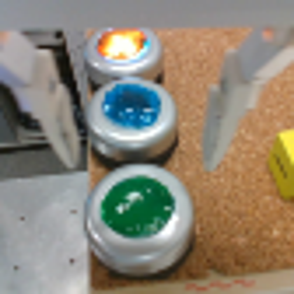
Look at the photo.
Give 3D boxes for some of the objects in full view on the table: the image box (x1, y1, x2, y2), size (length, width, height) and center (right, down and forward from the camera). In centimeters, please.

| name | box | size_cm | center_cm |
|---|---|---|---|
| silver tin with green top | [84, 164, 192, 276] | [6.6, 6.5, 4.1] | [-0.5, 4.6, 23.3] |
| silver tin with blue top | [84, 77, 178, 161] | [6.5, 6.3, 4.5] | [-1.0, -1.7, 27.9] |

